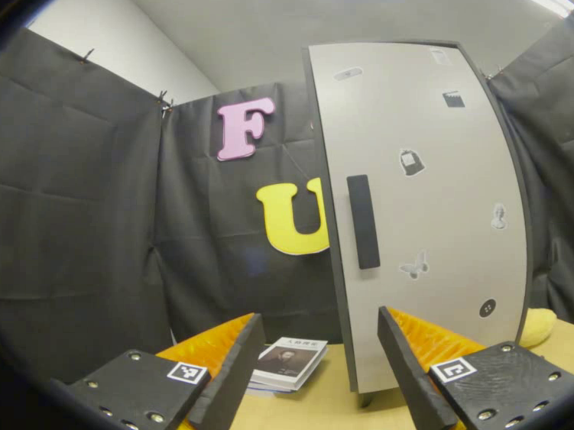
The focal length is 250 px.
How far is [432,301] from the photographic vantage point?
0.341 meters

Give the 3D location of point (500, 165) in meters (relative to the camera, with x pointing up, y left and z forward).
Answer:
(0.095, -0.387, 0.310)

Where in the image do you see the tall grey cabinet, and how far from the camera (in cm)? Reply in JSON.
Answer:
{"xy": [434, 223], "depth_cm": 34.5}

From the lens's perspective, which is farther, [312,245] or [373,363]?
[312,245]

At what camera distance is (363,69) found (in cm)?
39.1

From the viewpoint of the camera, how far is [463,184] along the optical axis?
0.331m

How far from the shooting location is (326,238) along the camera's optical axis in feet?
3.077

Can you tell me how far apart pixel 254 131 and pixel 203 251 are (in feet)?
2.192

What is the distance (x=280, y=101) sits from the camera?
109.8 cm

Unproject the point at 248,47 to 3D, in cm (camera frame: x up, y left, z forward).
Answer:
(196.3, 48.5, 197.2)

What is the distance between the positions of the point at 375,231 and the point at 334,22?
2408 mm

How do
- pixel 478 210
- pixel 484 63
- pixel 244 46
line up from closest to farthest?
pixel 478 210
pixel 484 63
pixel 244 46

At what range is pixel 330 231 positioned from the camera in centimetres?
40.3

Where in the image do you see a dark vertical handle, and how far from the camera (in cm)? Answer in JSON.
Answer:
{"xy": [363, 221], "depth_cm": 34.5}

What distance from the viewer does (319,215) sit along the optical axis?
96.6cm

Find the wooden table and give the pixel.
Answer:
(304, 421)

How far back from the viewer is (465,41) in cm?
99.6

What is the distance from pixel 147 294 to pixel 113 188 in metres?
0.531

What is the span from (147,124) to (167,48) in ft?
4.575
